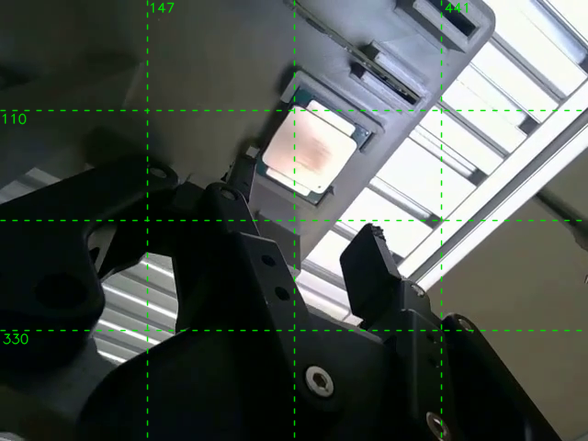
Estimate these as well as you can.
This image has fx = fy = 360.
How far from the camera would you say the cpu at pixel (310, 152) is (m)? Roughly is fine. 0.20 m
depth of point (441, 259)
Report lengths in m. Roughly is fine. 0.27 m
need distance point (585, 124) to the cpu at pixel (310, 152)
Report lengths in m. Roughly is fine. 0.17 m
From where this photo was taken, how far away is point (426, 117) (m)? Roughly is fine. 0.21 m
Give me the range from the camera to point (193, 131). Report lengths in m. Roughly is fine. 0.21 m
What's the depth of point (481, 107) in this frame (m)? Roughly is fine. 0.21 m
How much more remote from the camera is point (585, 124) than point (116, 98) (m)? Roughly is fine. 0.03 m
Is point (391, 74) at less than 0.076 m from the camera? no
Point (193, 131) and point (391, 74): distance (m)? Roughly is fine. 0.11 m
